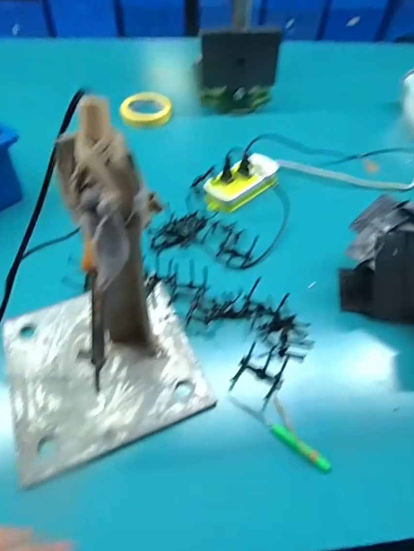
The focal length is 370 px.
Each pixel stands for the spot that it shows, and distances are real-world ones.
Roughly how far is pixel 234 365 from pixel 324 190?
1.302ft

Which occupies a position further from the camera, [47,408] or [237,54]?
[237,54]

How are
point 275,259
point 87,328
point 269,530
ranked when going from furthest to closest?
1. point 275,259
2. point 87,328
3. point 269,530

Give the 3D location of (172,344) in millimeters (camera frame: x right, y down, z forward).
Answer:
(-40, 81, 429)

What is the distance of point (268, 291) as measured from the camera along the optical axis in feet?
1.502

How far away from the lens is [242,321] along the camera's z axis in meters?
0.468

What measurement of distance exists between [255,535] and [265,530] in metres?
0.012

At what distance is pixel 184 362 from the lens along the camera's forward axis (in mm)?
414

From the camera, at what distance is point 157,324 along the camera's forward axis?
0.454 meters

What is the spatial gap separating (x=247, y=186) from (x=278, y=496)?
16.79 inches

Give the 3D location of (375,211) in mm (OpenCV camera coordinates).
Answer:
(222, -84, 484)

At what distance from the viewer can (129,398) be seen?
15.16 inches

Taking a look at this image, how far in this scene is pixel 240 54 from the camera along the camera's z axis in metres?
0.739

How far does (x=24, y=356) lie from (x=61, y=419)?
8.9 centimetres

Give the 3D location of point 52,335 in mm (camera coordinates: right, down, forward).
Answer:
(-182, 70, 429)

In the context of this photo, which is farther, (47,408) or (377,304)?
(47,408)

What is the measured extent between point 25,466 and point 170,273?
0.879 feet

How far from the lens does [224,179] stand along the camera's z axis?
1.956ft

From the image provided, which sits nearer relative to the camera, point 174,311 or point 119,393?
point 119,393

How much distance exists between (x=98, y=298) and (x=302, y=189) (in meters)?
0.485

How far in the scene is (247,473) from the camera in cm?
38.8

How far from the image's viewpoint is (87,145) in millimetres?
234

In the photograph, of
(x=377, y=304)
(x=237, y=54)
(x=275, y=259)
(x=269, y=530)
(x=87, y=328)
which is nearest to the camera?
(x=377, y=304)
